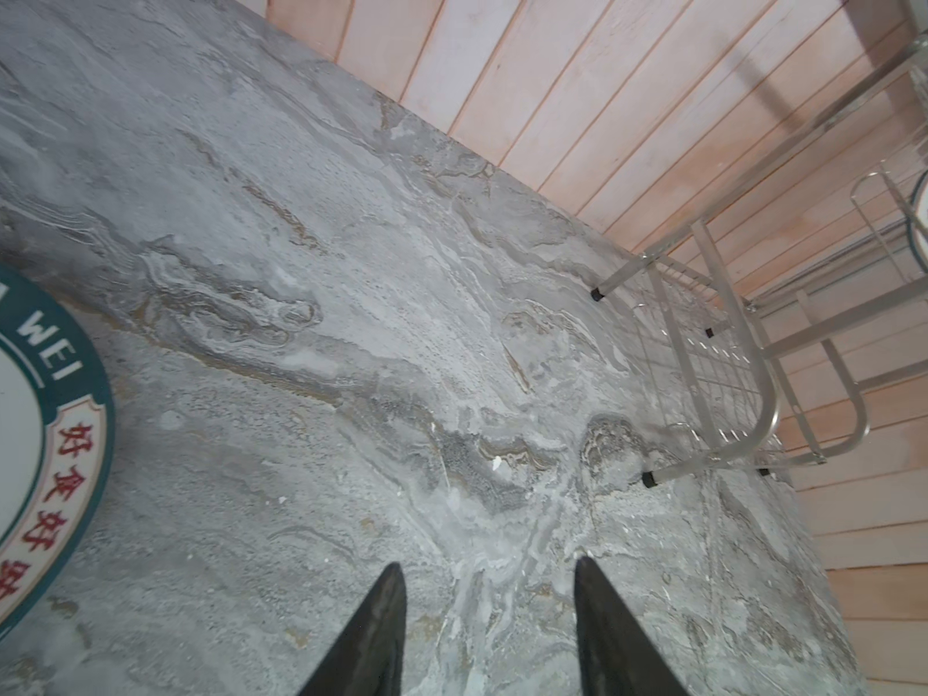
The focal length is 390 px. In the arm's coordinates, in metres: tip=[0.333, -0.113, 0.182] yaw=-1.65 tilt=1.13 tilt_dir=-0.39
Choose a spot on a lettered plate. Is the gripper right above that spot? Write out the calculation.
Lettered plate: pixel (27, 390)
Going straight down, the gripper lands at: (314, 611)
Error right in the image: about -0.147 m
Error up in the image: about 0.079 m
Image right, in the arm's axes = (cos(yaw), sin(yaw)) = (cos(-1.65), sin(-1.65)) = (-0.079, -0.997)
Image up, in the arm's axes = (-sin(yaw), cos(yaw)) = (0.997, -0.079)
Move = error right * image right + error up * image up = -0.147 * (-0.079, -0.997) + 0.079 * (0.997, -0.079) = (0.090, 0.140) m
Goal = tip + move = (0.333, -0.113) + (0.090, 0.140) = (0.423, 0.027) m
Length of the move = sqrt(0.090^2 + 0.140^2) = 0.166 m
Lined up (within 0.02 m)? 0.166 >= 0.02, so no
